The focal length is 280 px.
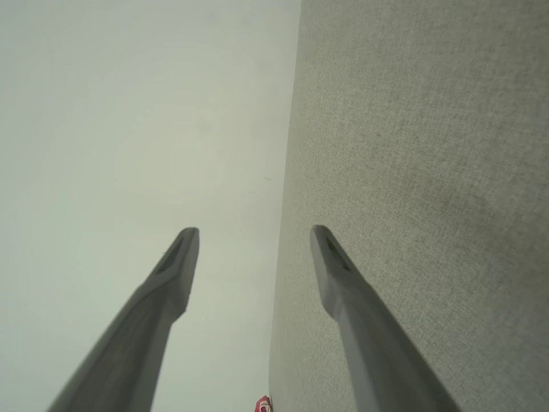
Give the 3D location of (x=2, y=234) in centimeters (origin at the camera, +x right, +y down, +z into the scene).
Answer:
(-59.2, 6.1, 56.7)

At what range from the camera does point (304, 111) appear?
0.35 metres

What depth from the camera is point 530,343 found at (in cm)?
10.7

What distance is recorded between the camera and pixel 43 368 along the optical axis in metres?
0.68

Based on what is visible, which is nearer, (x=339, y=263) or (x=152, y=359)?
(x=152, y=359)

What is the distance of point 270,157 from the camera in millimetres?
617

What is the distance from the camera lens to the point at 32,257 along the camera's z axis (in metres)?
0.59

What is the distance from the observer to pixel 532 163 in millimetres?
107

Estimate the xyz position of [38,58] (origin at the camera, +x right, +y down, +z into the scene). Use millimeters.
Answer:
(-419, -262, 486)

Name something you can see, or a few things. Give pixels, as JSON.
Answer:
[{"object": "garment", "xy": [263, 405]}]

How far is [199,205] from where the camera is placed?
62.3cm

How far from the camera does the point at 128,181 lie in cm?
58.2

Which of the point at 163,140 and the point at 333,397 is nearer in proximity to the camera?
the point at 333,397

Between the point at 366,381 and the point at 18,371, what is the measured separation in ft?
3.35

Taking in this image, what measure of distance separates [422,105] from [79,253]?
2.290 ft

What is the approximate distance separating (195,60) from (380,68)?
44.2 centimetres

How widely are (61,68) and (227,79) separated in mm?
299

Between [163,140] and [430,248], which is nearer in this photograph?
[430,248]
